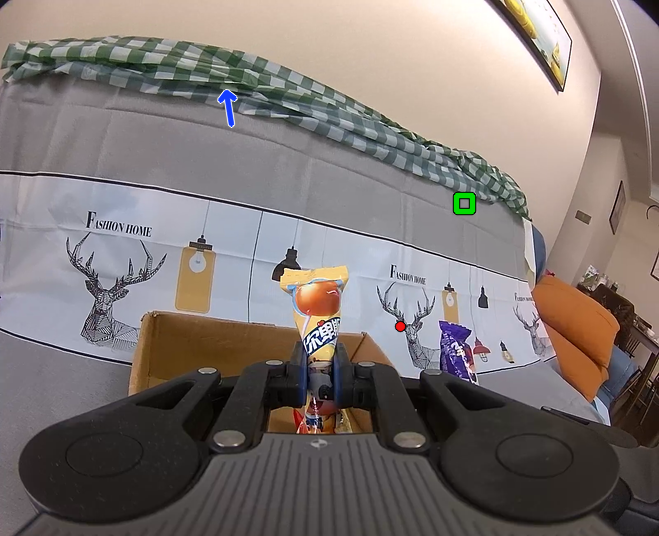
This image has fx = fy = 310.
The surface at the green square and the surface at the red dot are 17.1 in apart.
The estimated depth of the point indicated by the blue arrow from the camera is 17.9 in.
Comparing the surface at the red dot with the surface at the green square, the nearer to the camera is the surface at the red dot.
